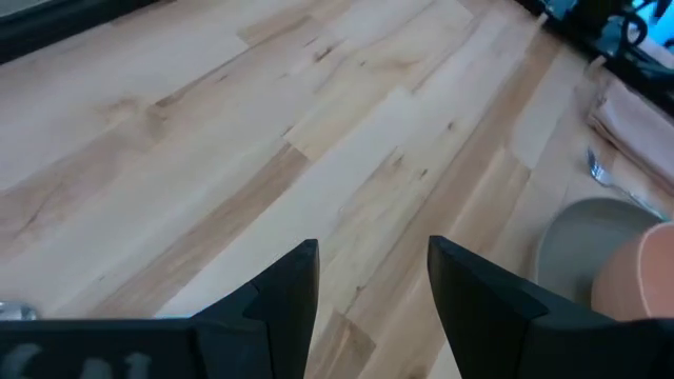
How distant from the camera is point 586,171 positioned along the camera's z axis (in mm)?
405

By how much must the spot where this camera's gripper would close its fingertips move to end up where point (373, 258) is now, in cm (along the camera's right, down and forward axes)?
(1.7, 3.4, 17.0)

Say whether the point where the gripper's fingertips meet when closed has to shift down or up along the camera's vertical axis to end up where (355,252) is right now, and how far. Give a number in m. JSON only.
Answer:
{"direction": "down", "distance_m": 0.028}

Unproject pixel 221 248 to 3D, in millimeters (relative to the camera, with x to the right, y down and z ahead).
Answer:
(-87, 41, 249)

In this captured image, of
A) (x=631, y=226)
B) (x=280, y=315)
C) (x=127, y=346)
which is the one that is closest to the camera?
(x=127, y=346)

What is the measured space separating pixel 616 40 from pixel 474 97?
302 mm

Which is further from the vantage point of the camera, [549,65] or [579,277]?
[549,65]

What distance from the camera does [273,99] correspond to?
1.052 ft

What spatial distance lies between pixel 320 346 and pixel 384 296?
0.06 m

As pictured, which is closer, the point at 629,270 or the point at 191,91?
the point at 629,270

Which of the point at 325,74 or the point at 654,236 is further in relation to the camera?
the point at 325,74

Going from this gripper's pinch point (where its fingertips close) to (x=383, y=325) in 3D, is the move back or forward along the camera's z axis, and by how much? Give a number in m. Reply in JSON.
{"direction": "forward", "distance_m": 0.148}

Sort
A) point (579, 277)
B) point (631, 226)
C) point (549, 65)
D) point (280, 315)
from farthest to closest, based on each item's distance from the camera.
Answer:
point (549, 65) > point (631, 226) > point (579, 277) > point (280, 315)

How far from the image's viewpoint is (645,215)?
34.6 centimetres

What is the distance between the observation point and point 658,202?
416 millimetres

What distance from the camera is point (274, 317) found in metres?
0.06

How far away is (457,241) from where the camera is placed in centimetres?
30.9

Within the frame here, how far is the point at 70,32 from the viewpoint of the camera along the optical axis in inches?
11.33

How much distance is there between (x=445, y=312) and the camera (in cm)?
9.2

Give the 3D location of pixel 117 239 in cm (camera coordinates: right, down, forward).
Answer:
(-15.3, 3.2, 23.2)

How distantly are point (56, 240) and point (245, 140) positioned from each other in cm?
14.9

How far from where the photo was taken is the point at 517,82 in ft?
1.46

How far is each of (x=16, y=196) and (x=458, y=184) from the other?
0.35 m

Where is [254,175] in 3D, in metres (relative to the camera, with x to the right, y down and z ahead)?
(-0.071, -0.015, 0.281)

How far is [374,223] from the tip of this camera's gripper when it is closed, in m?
0.18

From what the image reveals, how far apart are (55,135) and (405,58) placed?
34.6 cm

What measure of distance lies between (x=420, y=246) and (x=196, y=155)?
0.20 metres
